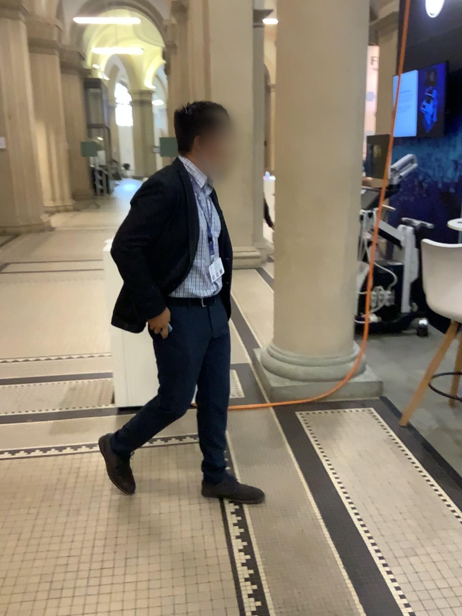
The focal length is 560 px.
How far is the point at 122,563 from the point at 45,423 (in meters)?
1.36

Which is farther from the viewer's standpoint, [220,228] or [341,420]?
[341,420]

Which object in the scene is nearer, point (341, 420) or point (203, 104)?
point (203, 104)

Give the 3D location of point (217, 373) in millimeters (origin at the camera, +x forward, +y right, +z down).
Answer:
(2455, -60, 284)

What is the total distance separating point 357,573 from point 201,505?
744mm

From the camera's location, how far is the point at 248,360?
3.96 m

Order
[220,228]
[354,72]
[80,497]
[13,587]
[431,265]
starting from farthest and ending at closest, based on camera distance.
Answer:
[354,72] → [431,265] → [80,497] → [220,228] → [13,587]

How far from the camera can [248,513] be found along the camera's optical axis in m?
2.44

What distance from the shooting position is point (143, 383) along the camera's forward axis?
3217 mm

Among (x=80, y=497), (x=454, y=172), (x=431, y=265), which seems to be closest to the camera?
(x=80, y=497)

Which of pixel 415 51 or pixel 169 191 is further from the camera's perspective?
pixel 415 51

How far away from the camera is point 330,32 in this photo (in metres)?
3.07

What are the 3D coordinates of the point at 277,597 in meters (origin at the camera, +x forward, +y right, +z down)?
(1.98, 0.16, 1.01)

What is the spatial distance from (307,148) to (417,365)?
5.88ft

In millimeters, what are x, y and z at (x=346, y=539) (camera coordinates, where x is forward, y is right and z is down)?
(2272, 465, 931)

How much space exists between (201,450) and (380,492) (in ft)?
2.76

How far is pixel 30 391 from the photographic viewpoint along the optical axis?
148 inches

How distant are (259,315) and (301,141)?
6.48 feet

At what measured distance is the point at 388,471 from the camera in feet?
9.01

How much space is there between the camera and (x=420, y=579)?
6.75ft

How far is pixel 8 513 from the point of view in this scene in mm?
2494

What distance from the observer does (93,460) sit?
2.89 metres

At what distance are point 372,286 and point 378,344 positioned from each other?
0.51m
